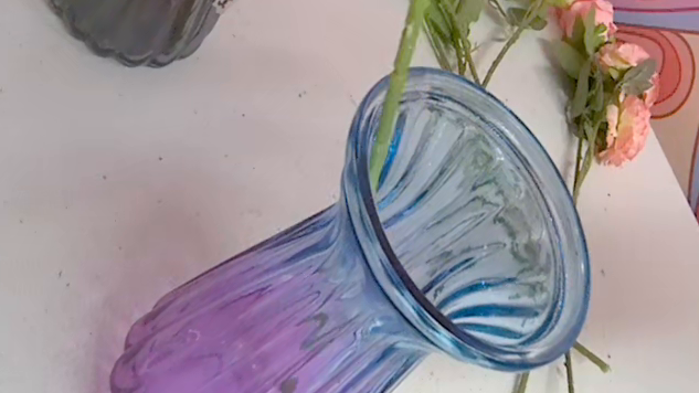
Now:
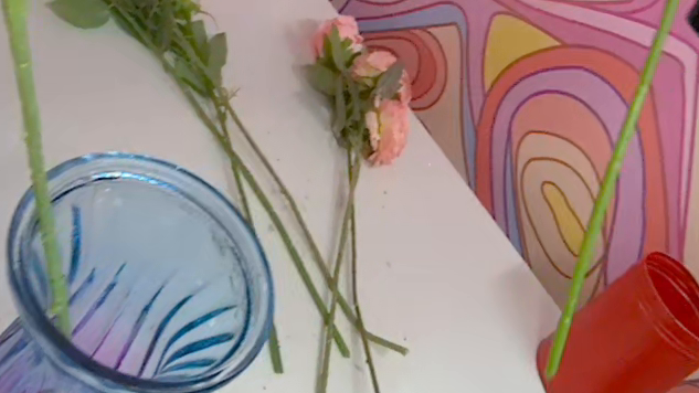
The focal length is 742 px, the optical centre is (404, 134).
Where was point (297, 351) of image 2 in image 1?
hidden
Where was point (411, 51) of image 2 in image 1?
[657, 53]
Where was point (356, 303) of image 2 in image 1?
hidden
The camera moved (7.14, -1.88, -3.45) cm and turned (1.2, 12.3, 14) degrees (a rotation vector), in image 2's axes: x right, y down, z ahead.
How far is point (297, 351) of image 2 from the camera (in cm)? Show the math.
Same point in image 1: hidden, so can't triangulate
Estimated depth ≈ 57.8 cm
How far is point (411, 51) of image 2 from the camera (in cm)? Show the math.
Same point in image 1: (657, 53)
Lens distortion: small
With the camera's turn undone = (657, 53) rotated by (-1.2, -12.3, -14) degrees = (466, 35)
Parallax in x = 466 − 411 = 55 px
Pixels from centre = 466 − 404 = 62 px
Depth = (focal length × move right − pixels from centre × move ahead) ÷ parallax = (742 × 7.14 − 62 × (-3.45)) ÷ 55 = (5297.88 − (-213.9)) ÷ 55 = 5511.78 ÷ 55 = 100.2 cm
